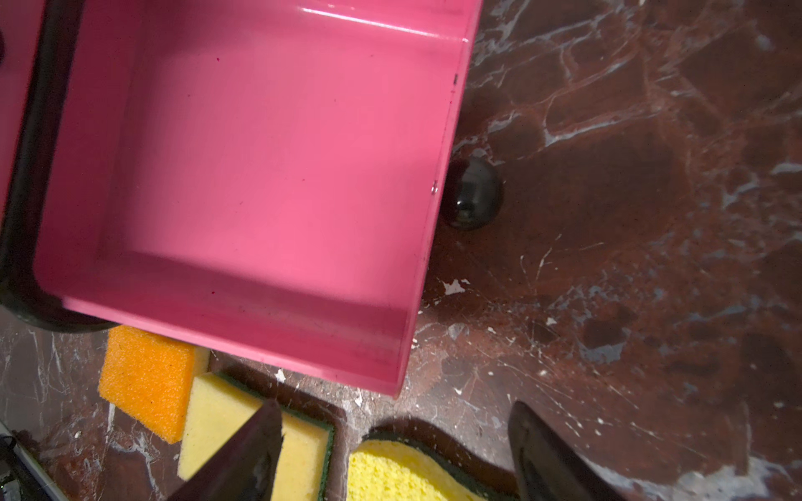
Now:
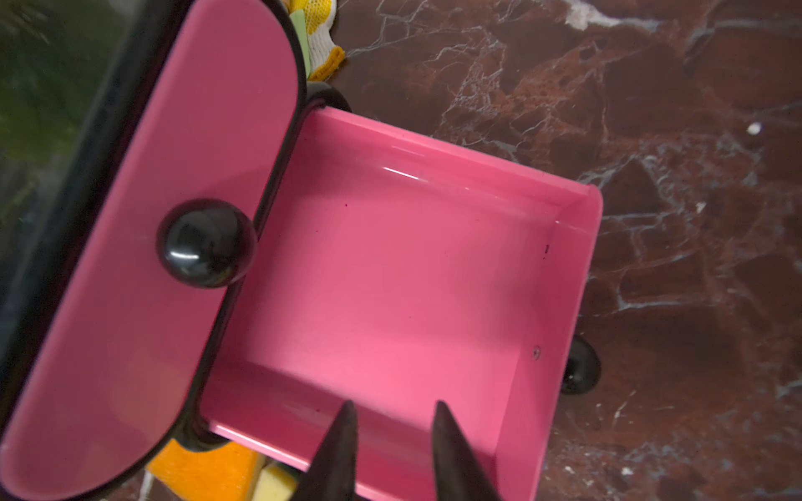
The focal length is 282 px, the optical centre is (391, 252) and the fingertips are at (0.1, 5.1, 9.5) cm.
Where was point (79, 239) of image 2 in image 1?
out of view
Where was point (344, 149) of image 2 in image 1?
out of view
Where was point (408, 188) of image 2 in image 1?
[288, 28]
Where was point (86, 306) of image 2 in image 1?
out of view
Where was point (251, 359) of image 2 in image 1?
[134, 248]
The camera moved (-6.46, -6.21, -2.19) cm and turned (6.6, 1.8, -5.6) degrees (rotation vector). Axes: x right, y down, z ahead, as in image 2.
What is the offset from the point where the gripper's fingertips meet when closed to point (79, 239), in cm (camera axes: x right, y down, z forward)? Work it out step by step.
Match in image 1: out of view, so can't triangulate
Depth ≈ 7.8 cm
Right of the camera = (x − centre x) × depth ÷ focal length = (79 − 391) × 7.8 ÷ 282 = -8.6 cm
Down from the camera = (y − centre y) × depth ÷ focal length = (239 − 252) × 7.8 ÷ 282 = -0.4 cm
From the fingertips = (right, down, depth) − fingertips = (-8.6, -0.4, 7.8) − (0.1, 5.1, 9.5) = (-8.7, -5.5, -1.7) cm
Would the fingertips close on that exact spot? no
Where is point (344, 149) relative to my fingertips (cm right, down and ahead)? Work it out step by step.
Match in image 1: out of view, so can't triangulate
Depth ≈ 17.7 cm
Right of the camera ≈ -2.9 cm
Down from the camera ≈ -6.0 cm
From the fingertips = (right, down, depth) − fingertips = (-2.9, -6.0, 17.7) − (0.1, 5.1, 9.5) = (-3.0, -11.1, 8.2) cm
Would the fingertips close on that exact spot? no
